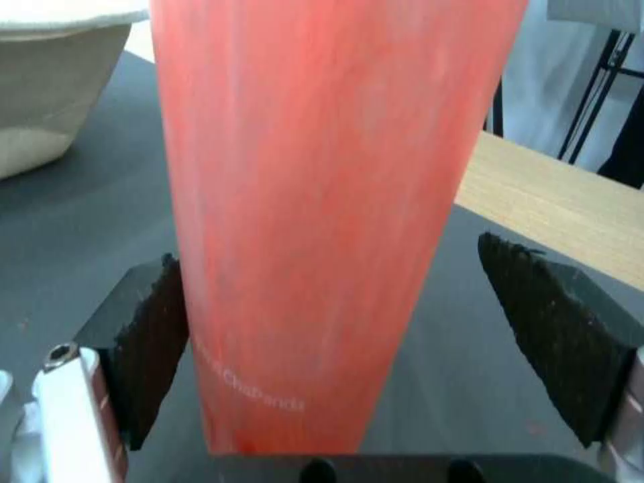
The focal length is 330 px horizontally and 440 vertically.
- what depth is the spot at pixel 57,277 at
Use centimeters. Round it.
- 13 cm.
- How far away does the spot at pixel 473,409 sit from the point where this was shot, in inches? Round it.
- 5 in.
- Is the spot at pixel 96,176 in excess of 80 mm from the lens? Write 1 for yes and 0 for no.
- 1
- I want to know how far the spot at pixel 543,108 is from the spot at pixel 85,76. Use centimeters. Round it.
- 230 cm.
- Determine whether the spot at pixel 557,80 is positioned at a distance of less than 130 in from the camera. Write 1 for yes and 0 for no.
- 1
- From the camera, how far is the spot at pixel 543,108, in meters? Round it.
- 1.91 m.
